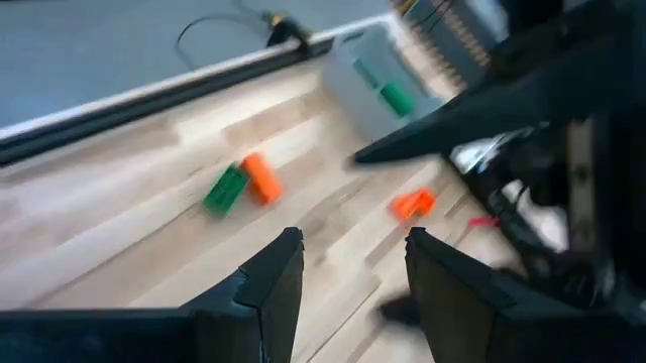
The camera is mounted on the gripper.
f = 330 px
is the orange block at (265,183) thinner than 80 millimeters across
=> yep
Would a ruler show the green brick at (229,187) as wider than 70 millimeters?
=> nope
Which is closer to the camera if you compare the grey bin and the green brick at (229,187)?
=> the green brick
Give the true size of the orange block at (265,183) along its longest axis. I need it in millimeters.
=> approximately 65 millimeters
